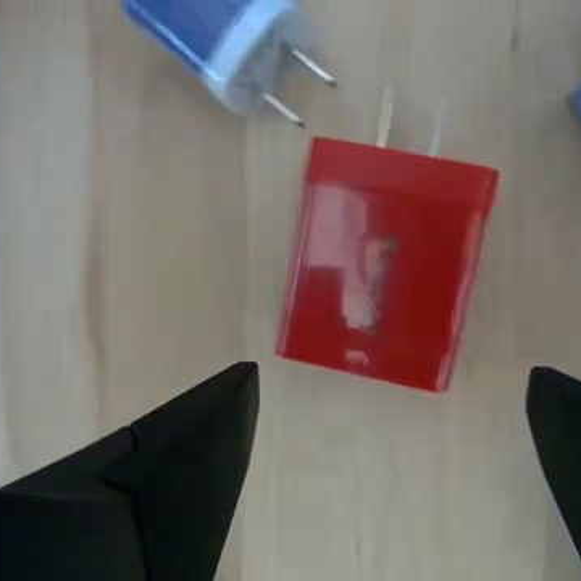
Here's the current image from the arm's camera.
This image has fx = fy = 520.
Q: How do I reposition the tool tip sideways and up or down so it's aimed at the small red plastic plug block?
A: 2 mm right, 34 mm up.
